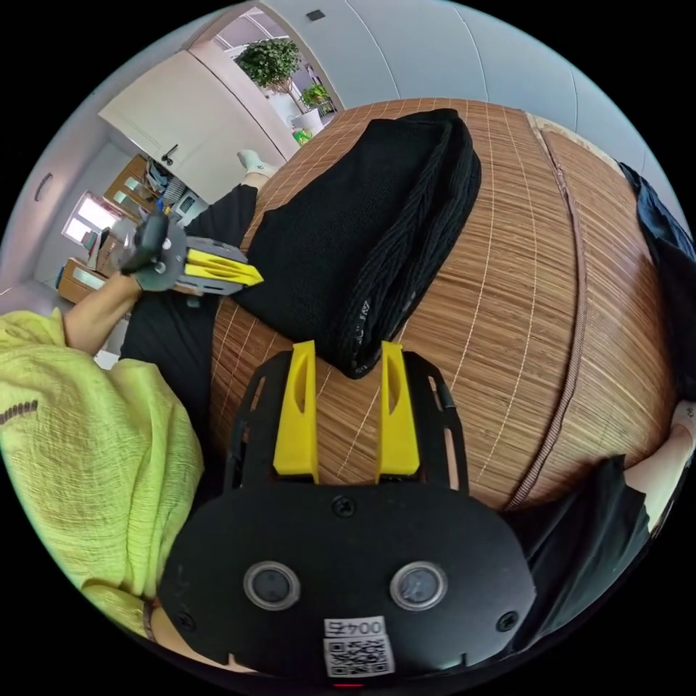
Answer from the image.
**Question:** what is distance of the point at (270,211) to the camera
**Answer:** Approximately 35.9 centimeters.

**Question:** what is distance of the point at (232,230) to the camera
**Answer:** Approximately 44.3 centimeters.

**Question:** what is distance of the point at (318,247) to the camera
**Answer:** Approximately 28.1 centimeters.

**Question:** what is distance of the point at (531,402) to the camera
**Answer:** Approximately 16.7 centimeters.

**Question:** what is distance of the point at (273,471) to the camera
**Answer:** Approximately 6.0 centimeters.

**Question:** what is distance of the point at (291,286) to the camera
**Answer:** Approximately 29.0 centimeters.

